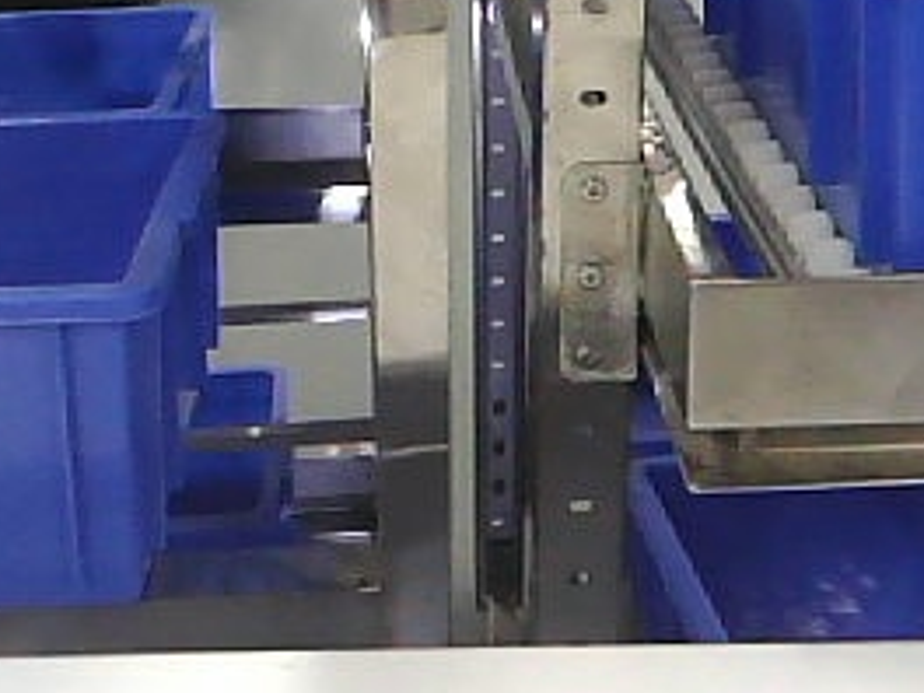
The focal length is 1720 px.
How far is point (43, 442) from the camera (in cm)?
85.7
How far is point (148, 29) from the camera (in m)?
1.566
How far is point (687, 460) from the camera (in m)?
0.792
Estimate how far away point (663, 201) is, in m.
0.839
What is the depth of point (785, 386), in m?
0.744
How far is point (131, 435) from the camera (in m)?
0.859
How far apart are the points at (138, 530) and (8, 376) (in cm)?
10.6
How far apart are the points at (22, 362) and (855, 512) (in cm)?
77.1
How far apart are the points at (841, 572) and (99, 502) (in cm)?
72.4
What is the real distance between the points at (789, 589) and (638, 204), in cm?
64.9
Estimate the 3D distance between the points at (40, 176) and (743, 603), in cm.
65.9
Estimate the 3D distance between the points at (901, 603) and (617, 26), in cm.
77.0
